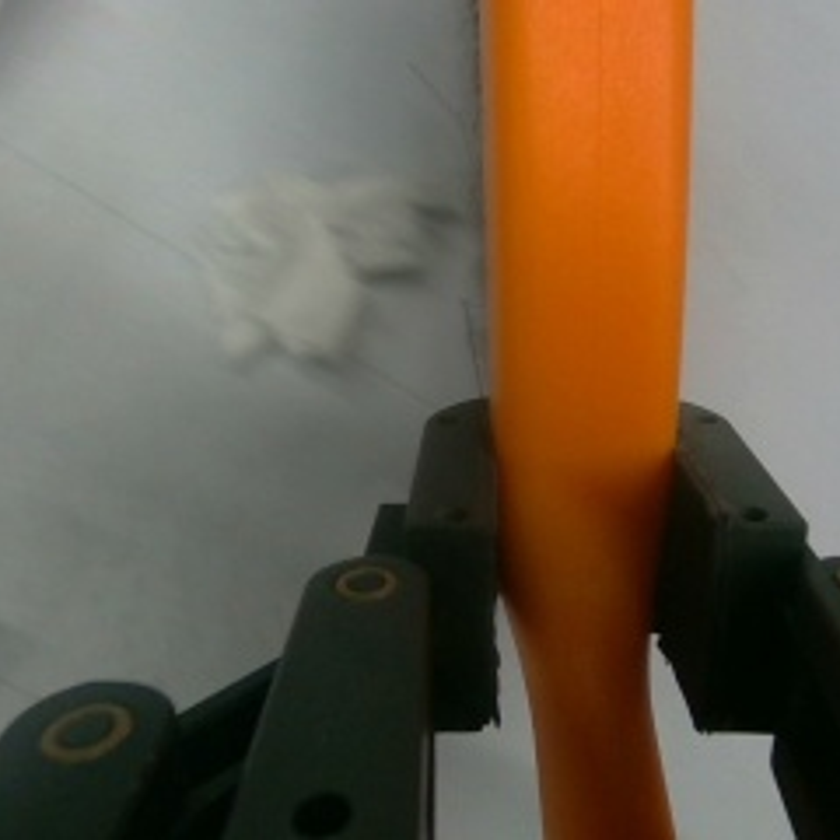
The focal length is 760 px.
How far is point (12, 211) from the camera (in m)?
0.140
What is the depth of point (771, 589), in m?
0.076
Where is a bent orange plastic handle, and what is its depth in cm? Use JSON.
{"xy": [582, 57], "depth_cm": 7.8}
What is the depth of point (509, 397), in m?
0.089
